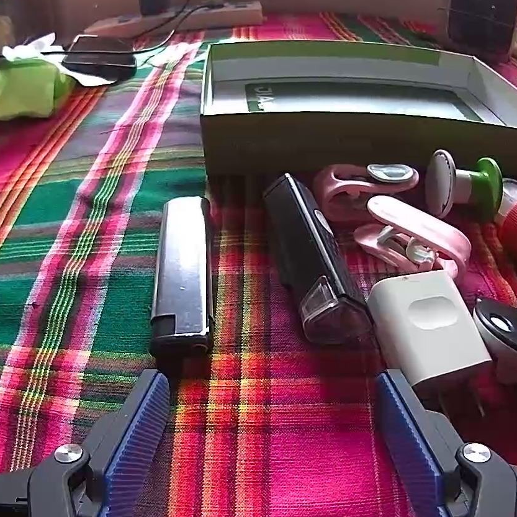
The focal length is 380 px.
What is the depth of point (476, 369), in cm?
11.0
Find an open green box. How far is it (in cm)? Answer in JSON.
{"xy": [370, 130], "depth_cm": 18.2}
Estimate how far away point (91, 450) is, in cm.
7.4
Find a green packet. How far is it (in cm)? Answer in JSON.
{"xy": [20, 90], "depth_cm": 24.1}
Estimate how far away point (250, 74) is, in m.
0.285
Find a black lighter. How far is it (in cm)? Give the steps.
Location: (181, 279)
Endpoints: (155, 276), (210, 277)
Apparent size = √((210 - 155)² + (277 - 276)²) = 55 px
Real size ≈ 2.2 cm
Distance = focal length · real size / apparent size = 380 · 2.2 / 55 = 15.2 cm
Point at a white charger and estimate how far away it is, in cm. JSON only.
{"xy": [432, 329], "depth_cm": 11.6}
